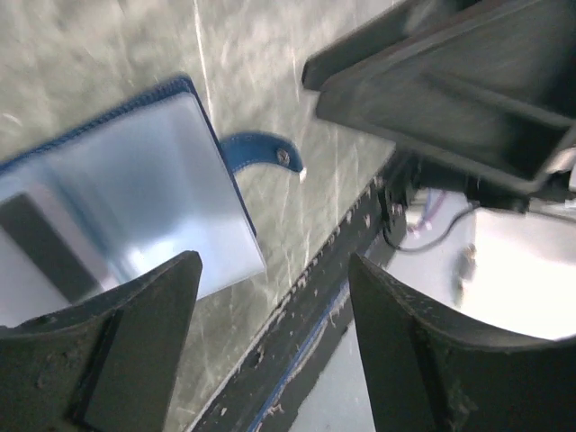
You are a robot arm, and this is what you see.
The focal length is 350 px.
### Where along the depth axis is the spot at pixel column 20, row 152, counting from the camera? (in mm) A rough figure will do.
approximately 126 mm

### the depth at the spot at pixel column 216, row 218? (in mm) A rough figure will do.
approximately 175 mm

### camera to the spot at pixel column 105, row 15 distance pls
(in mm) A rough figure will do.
approximately 140 mm

